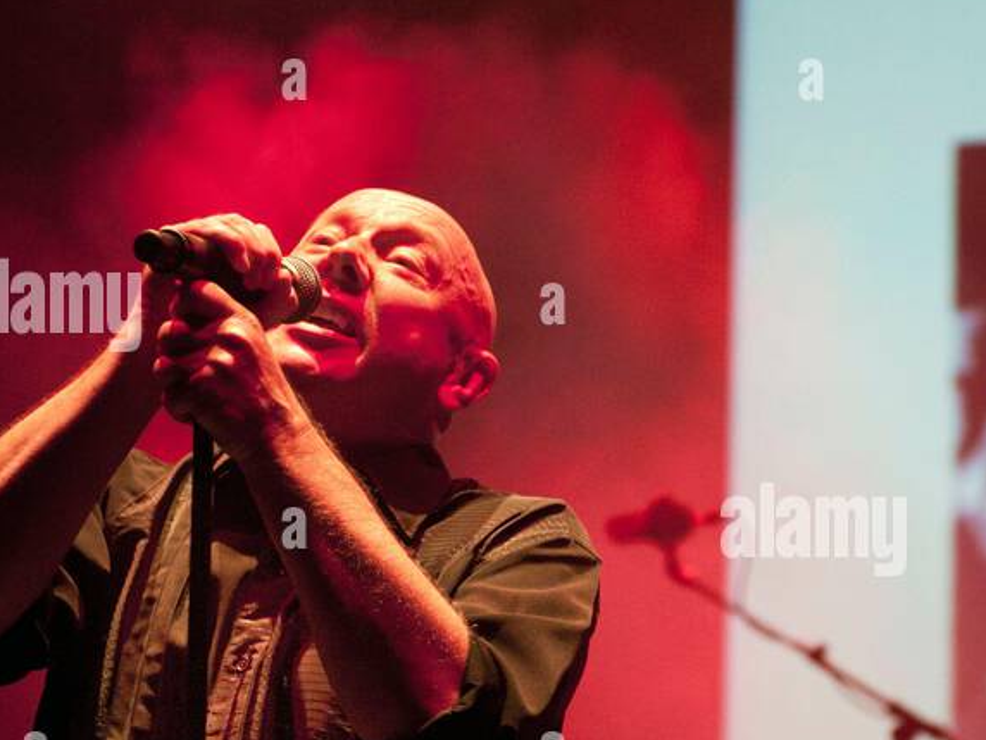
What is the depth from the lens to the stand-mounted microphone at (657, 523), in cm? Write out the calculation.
Opposite edges: (605, 531), (724, 517)
Real span parallel to the image plane ≈ 23.0 cm
Span in the image = √((724 - 605)² + (531 - 517)²) = 120 px
Focal length ≈ 2250 px
Distance = focal length × real span / span in the image = 2250 × 23.0 / 120 = 431.2 cm
